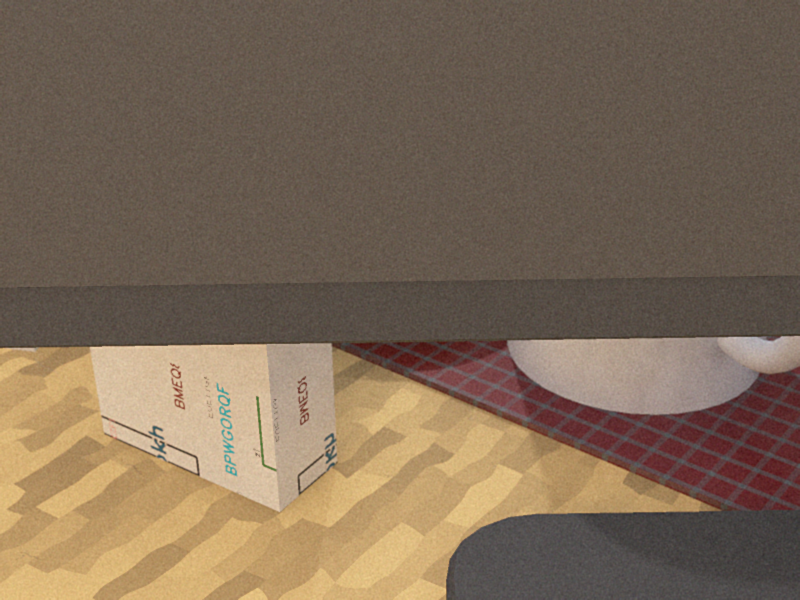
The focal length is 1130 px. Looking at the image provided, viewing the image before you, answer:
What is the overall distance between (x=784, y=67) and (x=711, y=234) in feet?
0.090

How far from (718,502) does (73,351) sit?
0.231 metres

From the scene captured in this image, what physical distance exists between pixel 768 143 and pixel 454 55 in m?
0.049

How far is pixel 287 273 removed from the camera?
17.7 centimetres

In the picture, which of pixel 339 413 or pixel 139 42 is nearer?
pixel 139 42

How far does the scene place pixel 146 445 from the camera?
0.352 meters

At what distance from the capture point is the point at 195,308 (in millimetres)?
181

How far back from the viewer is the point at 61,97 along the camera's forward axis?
163mm

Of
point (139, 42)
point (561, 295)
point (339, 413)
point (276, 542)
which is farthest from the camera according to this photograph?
point (339, 413)

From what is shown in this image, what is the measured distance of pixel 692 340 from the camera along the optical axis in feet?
1.160

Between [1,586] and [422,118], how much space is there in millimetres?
204

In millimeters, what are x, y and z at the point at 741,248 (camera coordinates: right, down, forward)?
(53, -8, 176)

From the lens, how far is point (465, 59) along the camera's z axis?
0.161m

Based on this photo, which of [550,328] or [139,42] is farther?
[550,328]

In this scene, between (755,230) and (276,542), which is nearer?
(755,230)

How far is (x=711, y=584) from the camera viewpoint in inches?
11.25

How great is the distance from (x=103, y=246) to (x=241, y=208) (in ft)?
0.074

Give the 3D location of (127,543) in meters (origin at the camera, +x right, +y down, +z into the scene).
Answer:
(-0.077, 0.068, 0.318)

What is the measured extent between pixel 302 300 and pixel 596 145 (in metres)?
0.052

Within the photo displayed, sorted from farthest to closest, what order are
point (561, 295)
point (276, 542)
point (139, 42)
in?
point (276, 542), point (561, 295), point (139, 42)

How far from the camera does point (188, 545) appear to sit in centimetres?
31.7

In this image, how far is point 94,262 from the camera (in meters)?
0.176

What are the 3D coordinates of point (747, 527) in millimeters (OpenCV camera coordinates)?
(94, 61, 305)
